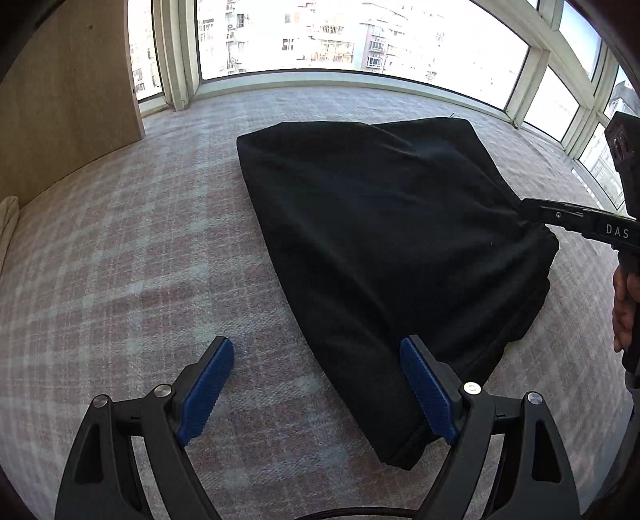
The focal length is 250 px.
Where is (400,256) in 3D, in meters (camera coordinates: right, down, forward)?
(0.049, -0.007, 0.139)

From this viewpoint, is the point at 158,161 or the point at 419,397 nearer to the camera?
the point at 419,397

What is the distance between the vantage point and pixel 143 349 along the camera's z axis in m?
0.11

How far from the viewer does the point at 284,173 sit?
0.17 meters

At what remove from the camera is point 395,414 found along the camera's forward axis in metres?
0.10

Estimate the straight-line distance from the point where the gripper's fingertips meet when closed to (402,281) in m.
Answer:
0.06

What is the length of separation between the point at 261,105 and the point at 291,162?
0.18 m

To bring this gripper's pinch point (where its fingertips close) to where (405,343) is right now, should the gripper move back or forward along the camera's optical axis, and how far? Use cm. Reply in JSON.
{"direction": "back", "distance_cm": 2.4}

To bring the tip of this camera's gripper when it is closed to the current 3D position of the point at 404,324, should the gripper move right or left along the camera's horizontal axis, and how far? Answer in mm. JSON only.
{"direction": "right", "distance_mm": 46}

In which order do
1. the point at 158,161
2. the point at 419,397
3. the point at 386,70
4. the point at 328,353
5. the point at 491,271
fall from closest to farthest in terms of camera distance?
the point at 419,397 → the point at 328,353 → the point at 491,271 → the point at 158,161 → the point at 386,70

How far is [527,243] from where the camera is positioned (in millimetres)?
158

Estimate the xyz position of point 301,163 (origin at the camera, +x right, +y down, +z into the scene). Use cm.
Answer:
(-1.2, -8.0, 17.6)

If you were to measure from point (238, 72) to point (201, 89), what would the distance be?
0.07 m

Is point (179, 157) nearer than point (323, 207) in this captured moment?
No

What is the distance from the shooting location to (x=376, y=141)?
0.19 m

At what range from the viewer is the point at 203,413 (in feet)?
0.23

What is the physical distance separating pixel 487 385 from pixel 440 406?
0.263 feet

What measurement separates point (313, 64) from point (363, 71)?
0.340 feet

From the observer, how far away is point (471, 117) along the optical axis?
37.5 centimetres

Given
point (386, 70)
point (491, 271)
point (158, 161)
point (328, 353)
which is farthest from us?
point (386, 70)

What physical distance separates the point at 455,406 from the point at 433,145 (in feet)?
0.75

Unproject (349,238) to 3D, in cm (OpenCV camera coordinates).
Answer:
(1.9, -1.8, 14.4)

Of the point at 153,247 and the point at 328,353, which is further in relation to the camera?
the point at 153,247

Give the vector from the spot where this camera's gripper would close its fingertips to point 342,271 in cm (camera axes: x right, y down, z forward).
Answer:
(1.4, -3.3, 0.0)

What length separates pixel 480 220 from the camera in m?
0.16

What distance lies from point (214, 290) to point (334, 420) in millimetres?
95

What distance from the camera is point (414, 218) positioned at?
158 millimetres
